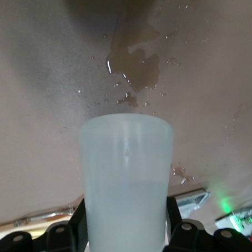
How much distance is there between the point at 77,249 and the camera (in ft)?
0.396

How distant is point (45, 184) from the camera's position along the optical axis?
36.8 cm

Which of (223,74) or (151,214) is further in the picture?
(223,74)

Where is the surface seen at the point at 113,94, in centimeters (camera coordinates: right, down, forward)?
(-1.4, -3.5, 24.4)

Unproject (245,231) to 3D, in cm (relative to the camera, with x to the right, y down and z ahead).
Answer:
(61.1, 53.9, 103.8)

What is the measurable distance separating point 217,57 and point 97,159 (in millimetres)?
188

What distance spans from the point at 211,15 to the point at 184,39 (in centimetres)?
3.1

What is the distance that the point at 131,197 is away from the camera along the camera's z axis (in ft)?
0.390

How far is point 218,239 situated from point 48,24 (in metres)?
0.184

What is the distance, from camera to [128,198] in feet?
0.389

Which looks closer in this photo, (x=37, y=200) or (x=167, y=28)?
(x=167, y=28)

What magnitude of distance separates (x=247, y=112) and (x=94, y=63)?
0.269 meters

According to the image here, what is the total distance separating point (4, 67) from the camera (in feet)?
0.628

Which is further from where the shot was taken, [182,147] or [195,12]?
[182,147]

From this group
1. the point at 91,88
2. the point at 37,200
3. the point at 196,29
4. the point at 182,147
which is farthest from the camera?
the point at 37,200

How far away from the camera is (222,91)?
281mm

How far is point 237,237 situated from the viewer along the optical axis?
0.322ft

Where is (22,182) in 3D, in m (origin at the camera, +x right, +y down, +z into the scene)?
(-0.161, 0.089, 0.345)

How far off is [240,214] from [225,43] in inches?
43.07

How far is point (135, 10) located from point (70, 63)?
0.243 feet

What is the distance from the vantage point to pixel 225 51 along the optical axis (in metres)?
0.229

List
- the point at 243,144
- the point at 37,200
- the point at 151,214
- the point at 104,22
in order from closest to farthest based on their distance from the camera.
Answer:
the point at 151,214 < the point at 104,22 < the point at 37,200 < the point at 243,144

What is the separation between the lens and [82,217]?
131 millimetres
